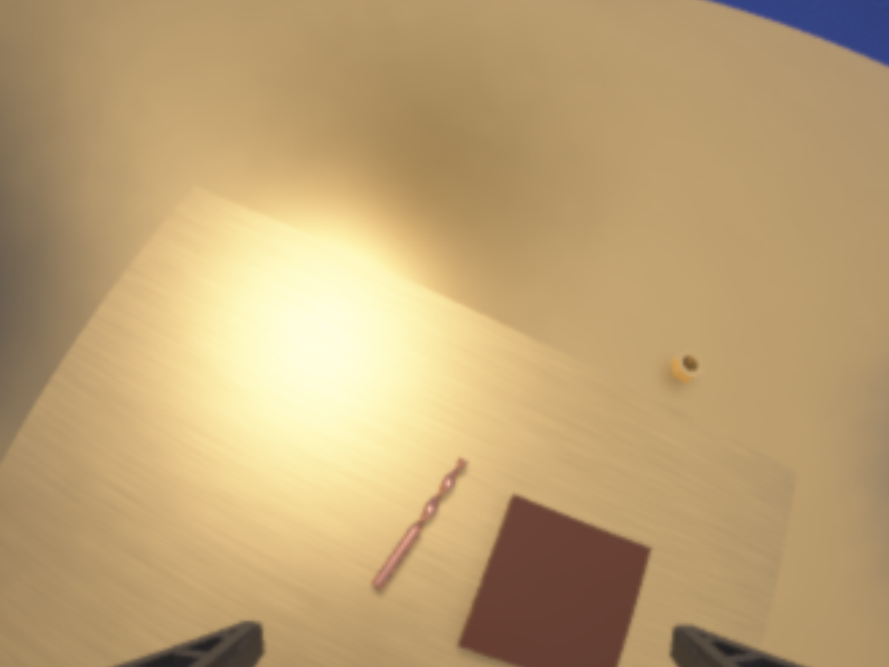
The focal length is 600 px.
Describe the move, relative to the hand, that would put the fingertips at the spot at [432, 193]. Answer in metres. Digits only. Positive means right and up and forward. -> [-0.018, 0.140, 0.174]
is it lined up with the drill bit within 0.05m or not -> yes
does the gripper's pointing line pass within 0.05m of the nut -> no
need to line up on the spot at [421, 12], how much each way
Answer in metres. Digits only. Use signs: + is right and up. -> [-0.032, 0.292]
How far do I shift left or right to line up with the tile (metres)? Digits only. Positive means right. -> 0.033
